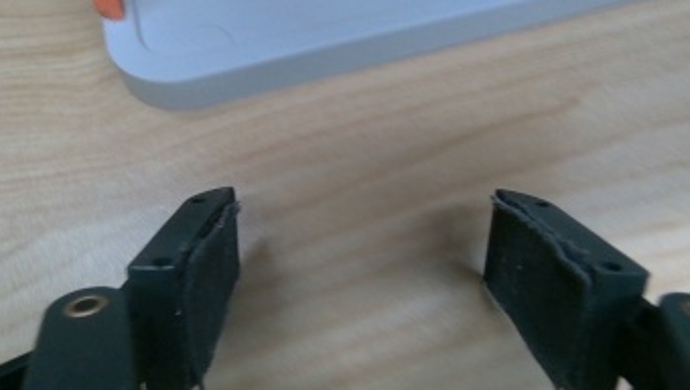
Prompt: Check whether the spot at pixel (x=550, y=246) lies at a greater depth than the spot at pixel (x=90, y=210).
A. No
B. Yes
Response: A.

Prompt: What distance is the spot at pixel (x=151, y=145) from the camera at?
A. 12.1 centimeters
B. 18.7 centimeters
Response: A.

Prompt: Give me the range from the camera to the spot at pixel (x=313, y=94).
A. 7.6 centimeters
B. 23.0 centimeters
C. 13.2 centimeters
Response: C.

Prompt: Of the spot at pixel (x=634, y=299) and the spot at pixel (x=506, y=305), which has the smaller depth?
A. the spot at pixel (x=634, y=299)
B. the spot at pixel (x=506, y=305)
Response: A.

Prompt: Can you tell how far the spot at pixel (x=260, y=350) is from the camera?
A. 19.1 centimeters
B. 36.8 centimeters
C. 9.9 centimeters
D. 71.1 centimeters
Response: C.

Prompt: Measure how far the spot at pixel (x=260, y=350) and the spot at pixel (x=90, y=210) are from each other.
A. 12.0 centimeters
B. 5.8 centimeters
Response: B.

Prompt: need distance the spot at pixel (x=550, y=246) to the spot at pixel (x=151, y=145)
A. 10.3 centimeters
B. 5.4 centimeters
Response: A.

